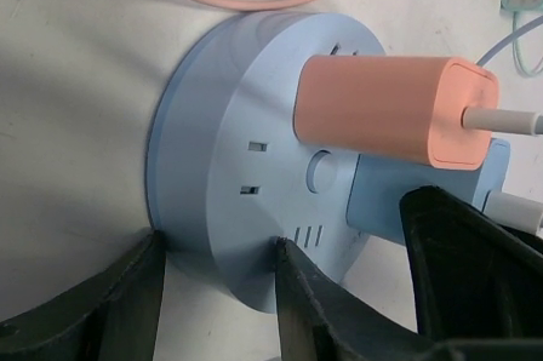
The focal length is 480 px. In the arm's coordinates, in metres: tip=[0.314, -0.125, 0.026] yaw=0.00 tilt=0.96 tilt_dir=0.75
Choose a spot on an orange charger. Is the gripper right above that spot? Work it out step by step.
Orange charger: pixel (381, 105)
Spot straight below the gripper: (219, 247)
Offset right in the image ≈ 0.019 m
Offset up in the image ≈ 0.046 m
Image right, in the arm's axes = (cos(yaw), sin(yaw)) = (cos(0.00), sin(0.00)) = (1.000, 0.000)
Image up, in the arm's axes = (-sin(yaw), cos(yaw)) = (0.000, 1.000)
Move = offset right · image right + offset up · image up = 0.019 · (1.000, 0.000) + 0.046 · (0.000, 1.000) = (0.019, 0.046) m
Goal = tip + move = (0.314, -0.125) + (0.019, 0.046) = (0.333, -0.079) m
Length of the move = √(0.019² + 0.046²) = 0.050 m
Lined up (within 0.02 m)? 0.050 ≥ 0.02, so no
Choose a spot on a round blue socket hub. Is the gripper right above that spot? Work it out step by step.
Round blue socket hub: pixel (233, 182)
Spot straight below the gripper: (219, 247)
Offset right in the image ≈ -0.004 m
Offset up in the image ≈ 0.024 m
Image right, in the arm's axes = (cos(yaw), sin(yaw)) = (cos(0.00), sin(0.00)) = (1.000, 0.000)
Image up, in the arm's axes = (-sin(yaw), cos(yaw)) = (0.000, 1.000)
Move = offset right · image right + offset up · image up = -0.004 · (1.000, 0.000) + 0.024 · (0.000, 1.000) = (-0.004, 0.024) m
Goal = tip + move = (0.314, -0.125) + (-0.004, 0.024) = (0.310, -0.101) m
Length of the move = √((-0.004)² + 0.024²) = 0.024 m
Lined up (within 0.02 m)? 0.024 ≥ 0.02, so no
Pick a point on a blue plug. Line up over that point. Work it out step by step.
Blue plug: pixel (383, 181)
Spot straight below the gripper: (219, 247)
Offset right in the image ≈ 0.055 m
Offset up in the image ≈ 0.017 m
Image right, in the arm's axes = (cos(yaw), sin(yaw)) = (cos(0.00), sin(0.00)) = (1.000, 0.000)
Image up, in the arm's axes = (-sin(yaw), cos(yaw)) = (0.000, 1.000)
Move = offset right · image right + offset up · image up = 0.055 · (1.000, 0.000) + 0.017 · (0.000, 1.000) = (0.055, 0.017) m
Goal = tip + move = (0.314, -0.125) + (0.055, 0.017) = (0.369, -0.108) m
Length of the move = √(0.055² + 0.017²) = 0.058 m
Lined up before moving (within 0.02 m)? 0.058 ≥ 0.02, so no
